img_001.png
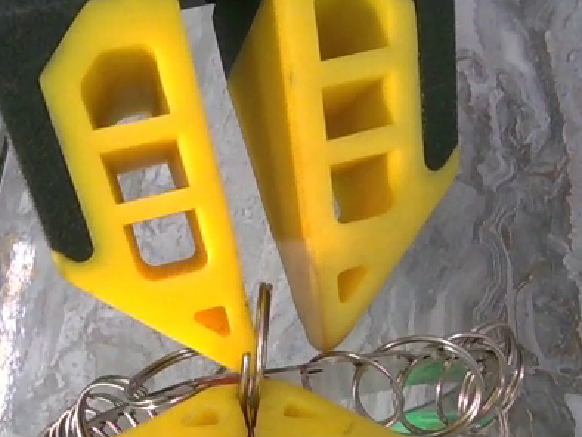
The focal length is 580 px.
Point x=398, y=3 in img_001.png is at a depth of 8 centimeters.
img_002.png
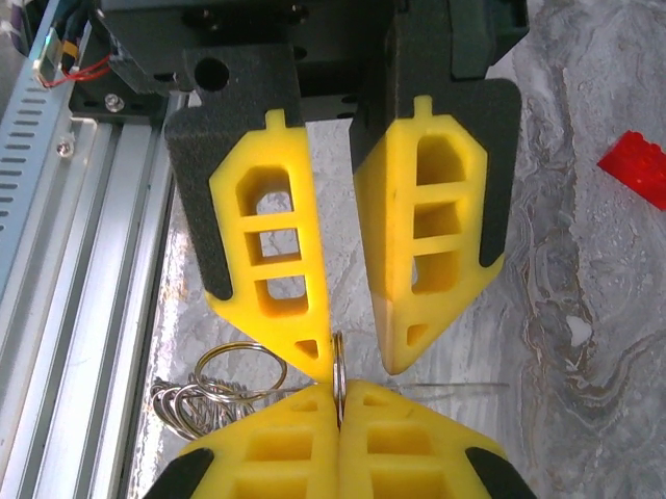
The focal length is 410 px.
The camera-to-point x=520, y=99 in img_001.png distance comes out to 37 centimeters.
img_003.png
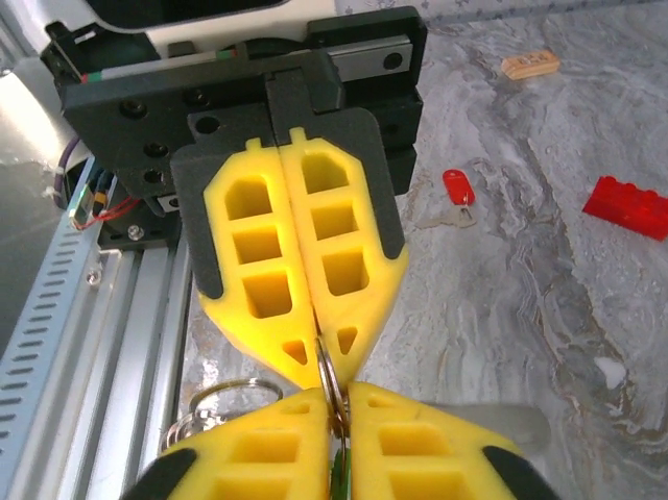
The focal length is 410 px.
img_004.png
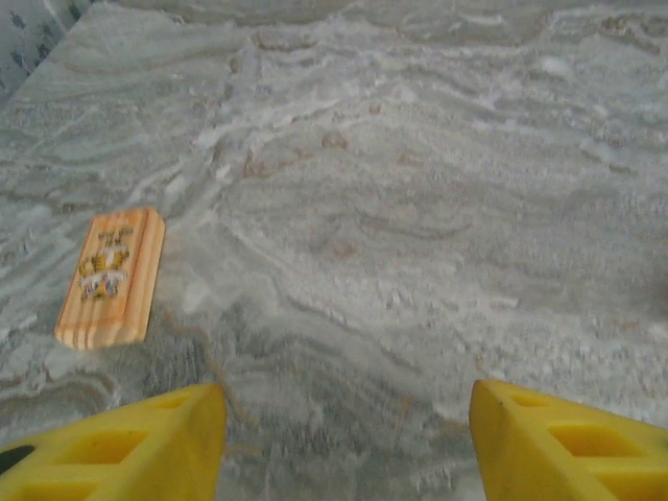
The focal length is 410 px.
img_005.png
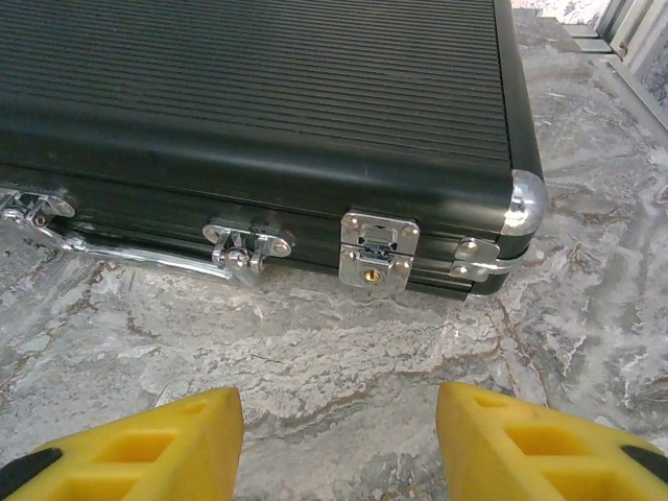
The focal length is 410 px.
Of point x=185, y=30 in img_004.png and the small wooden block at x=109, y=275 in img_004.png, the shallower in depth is the small wooden block at x=109, y=275 in img_004.png.
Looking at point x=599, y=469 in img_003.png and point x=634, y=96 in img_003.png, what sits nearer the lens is point x=599, y=469 in img_003.png.
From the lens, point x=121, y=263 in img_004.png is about 17 centimeters away.
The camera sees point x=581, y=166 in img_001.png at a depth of 35 centimeters.
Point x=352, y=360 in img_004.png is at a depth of 15 centimeters.
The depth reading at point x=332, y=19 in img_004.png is 31 centimeters.
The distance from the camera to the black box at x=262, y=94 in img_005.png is 16 centimeters.
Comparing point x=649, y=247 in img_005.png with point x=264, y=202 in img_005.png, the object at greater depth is point x=649, y=247 in img_005.png.
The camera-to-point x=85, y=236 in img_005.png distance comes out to 18 centimeters.
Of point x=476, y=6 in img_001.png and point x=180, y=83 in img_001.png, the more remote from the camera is point x=476, y=6 in img_001.png.
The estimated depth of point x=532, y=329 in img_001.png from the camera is 30 centimeters.
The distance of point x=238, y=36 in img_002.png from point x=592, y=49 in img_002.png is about 44 centimeters.
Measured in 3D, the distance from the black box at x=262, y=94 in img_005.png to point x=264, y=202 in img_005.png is 5 centimeters.
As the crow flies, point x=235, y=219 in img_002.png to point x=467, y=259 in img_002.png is 5 centimeters.
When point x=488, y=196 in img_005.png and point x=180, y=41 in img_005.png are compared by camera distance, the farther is point x=180, y=41 in img_005.png.
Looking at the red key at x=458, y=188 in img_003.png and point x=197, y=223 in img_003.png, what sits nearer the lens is point x=197, y=223 in img_003.png.
